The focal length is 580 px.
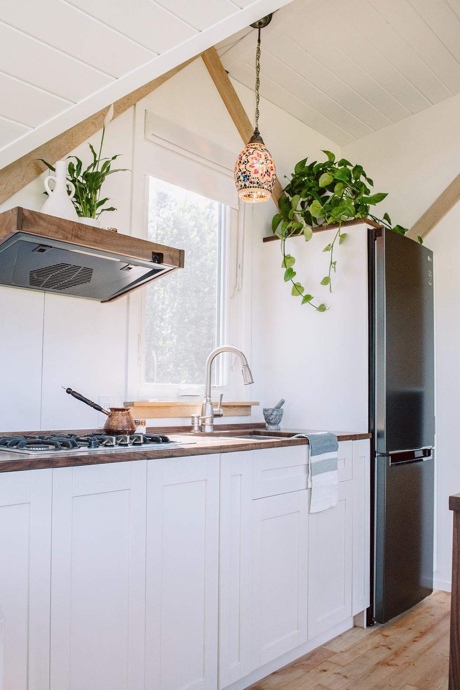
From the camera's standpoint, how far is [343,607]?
260 cm

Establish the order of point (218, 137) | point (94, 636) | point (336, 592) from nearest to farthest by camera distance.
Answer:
1. point (94, 636)
2. point (336, 592)
3. point (218, 137)

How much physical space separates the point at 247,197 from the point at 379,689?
211cm

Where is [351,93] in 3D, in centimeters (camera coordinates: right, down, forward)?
(72, -149, 351)

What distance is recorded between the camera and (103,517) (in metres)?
1.60

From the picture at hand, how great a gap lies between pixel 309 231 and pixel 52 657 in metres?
2.31

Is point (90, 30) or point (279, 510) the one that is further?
point (279, 510)

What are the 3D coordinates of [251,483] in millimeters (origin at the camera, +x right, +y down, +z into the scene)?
(80, 505, 2117)

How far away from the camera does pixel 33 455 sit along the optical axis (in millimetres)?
1511

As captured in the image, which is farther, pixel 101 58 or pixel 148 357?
pixel 148 357

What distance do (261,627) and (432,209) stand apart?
2.61 metres

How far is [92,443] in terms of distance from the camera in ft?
5.90

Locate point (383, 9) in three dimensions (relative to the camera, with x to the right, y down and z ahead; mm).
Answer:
(728, -1586, 2817)

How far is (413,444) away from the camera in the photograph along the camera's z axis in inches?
120

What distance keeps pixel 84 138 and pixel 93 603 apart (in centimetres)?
174

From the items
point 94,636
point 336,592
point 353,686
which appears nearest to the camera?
point 94,636

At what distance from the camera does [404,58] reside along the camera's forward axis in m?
3.19

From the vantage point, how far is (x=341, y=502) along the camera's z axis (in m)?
2.62

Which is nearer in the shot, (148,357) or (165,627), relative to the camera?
(165,627)

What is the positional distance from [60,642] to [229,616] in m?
0.70

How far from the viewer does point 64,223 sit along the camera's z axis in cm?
178

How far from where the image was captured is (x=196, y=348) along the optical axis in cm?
300

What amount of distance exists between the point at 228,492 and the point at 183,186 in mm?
1601
